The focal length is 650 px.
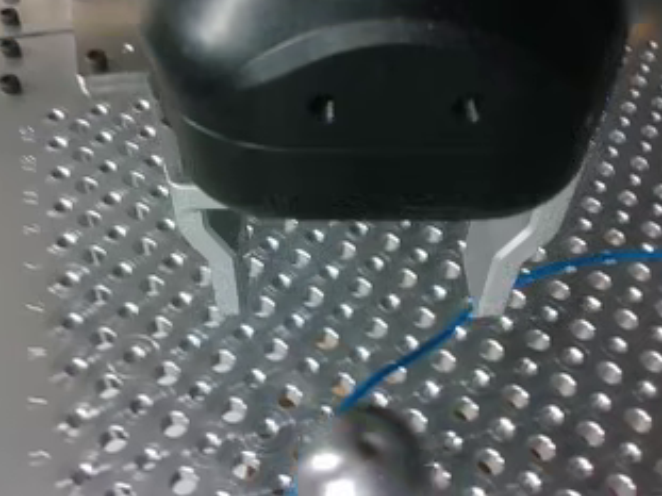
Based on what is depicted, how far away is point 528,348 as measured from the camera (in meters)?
0.25

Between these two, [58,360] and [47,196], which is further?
[47,196]

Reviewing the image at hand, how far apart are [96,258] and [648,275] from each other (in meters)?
0.23

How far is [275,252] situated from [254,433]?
79 mm

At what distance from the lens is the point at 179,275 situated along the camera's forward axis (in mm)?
255

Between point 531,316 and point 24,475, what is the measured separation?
19.2 cm

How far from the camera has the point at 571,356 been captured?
0.822 ft

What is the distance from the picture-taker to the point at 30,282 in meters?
0.25

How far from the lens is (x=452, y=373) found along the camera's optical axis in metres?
0.24

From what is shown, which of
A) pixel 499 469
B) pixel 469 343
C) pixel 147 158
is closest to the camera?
pixel 499 469

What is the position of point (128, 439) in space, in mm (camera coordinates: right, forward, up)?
(-67, 212, -64)

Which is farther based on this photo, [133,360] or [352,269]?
[352,269]

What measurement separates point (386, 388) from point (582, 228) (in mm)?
128

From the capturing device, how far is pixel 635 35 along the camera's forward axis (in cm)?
40.0

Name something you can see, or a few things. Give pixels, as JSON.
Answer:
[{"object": "blue cable", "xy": [601, 258]}]

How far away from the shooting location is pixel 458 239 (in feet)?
0.93

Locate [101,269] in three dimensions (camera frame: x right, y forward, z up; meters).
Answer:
(-0.091, 0.254, -0.008)

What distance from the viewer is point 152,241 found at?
0.27 meters
